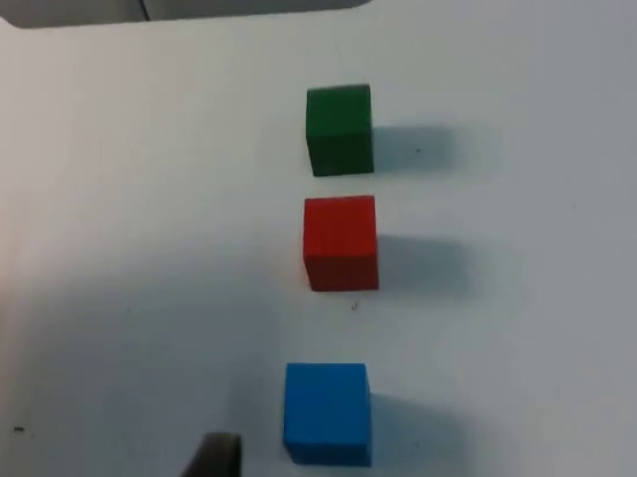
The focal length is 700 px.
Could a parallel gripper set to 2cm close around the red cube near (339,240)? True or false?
False

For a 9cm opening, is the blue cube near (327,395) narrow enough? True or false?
True

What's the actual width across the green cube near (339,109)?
5cm

